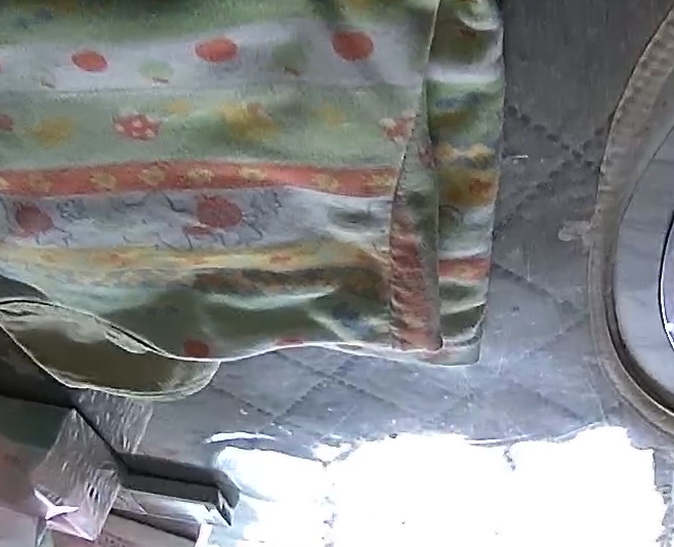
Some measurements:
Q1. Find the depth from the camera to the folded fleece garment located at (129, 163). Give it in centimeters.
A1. It's 22.4 cm away.

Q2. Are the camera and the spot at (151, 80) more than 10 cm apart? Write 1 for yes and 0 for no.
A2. 1

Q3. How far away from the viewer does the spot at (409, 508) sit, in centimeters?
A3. Roughly 43.9 cm from the viewpoint.

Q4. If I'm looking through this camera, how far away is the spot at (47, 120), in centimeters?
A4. Around 21.4 cm.

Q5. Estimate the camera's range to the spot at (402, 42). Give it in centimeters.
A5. Its depth is about 17.6 cm.

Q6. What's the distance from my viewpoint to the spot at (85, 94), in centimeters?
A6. It's about 20.3 cm away.

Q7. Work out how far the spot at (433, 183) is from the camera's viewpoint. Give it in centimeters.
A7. Depth: 22.0 cm.

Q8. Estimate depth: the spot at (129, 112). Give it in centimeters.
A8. 20.7 cm.

